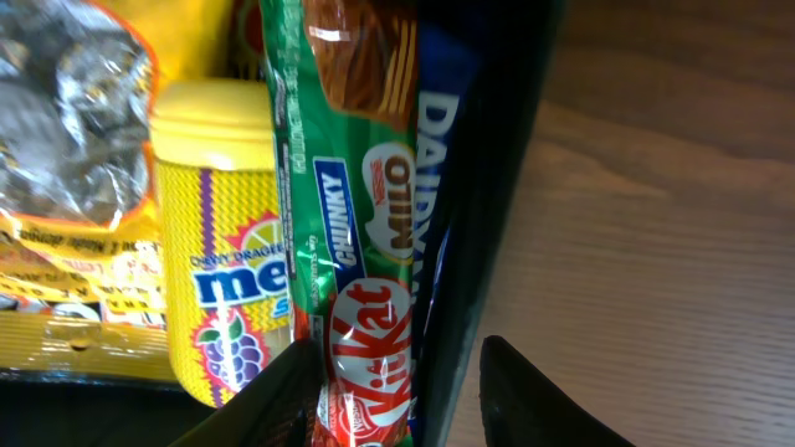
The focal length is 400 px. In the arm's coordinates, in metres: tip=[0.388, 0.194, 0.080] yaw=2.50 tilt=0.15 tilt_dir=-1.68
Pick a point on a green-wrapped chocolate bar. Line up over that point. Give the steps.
Green-wrapped chocolate bar: pixel (340, 42)
Spot straight below the gripper: (393, 364)
Offset right in the image ≈ -0.010 m
Offset up in the image ≈ 0.071 m
Image right, in the arm's axes = (cos(yaw), sin(yaw)) = (cos(2.50), sin(2.50)) = (-0.801, 0.598)
Image up, in the arm's axes = (-sin(yaw), cos(yaw)) = (-0.598, -0.801)
Move = offset right × image right + offset up × image up = -0.010 × (-0.801, 0.598) + 0.071 × (-0.598, -0.801) = (-0.034, -0.063) m
Target = tip + move = (0.388, 0.194) + (-0.034, -0.063) = (0.354, 0.131) m
Distance to move = √((-0.034)² + (-0.063)²) = 0.072 m
Lined up before moving (within 0.02 m)? 0.072 ≥ 0.02, so no
